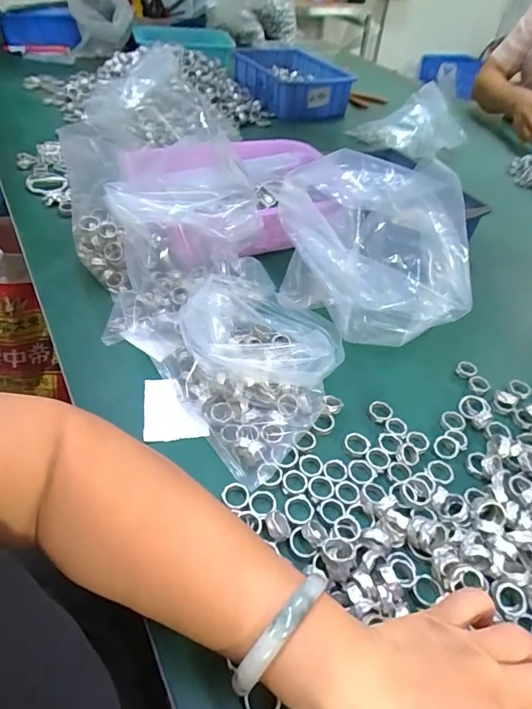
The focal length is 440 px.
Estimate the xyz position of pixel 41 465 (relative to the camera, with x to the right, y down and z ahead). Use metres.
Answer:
(-0.116, 0.057, 0.228)

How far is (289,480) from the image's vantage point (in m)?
0.37

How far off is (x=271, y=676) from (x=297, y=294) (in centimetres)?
40.4

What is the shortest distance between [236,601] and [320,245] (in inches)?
13.98

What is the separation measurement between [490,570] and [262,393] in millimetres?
219

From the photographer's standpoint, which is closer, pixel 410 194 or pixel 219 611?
pixel 219 611

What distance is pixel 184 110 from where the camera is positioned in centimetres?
92.7

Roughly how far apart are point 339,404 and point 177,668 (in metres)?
0.24

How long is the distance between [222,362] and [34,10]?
47.97 inches

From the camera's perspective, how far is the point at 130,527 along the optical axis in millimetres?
231

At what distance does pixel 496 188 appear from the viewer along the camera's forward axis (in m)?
0.80

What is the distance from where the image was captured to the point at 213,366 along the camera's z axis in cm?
37.4

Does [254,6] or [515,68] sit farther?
[254,6]

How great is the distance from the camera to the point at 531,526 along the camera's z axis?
1.105 ft

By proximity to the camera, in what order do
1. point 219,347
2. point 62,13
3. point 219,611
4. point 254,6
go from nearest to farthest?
point 219,611
point 219,347
point 62,13
point 254,6

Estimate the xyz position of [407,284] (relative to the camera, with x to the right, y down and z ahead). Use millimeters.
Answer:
(136, -68, 422)

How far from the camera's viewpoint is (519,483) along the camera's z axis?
0.36m

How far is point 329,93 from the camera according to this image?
1019mm

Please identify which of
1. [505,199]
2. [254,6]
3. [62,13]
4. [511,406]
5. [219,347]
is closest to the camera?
[219,347]

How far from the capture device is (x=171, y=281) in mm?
495

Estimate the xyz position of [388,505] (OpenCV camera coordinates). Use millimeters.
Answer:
(94, 116, 338)

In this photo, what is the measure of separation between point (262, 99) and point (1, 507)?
1072mm
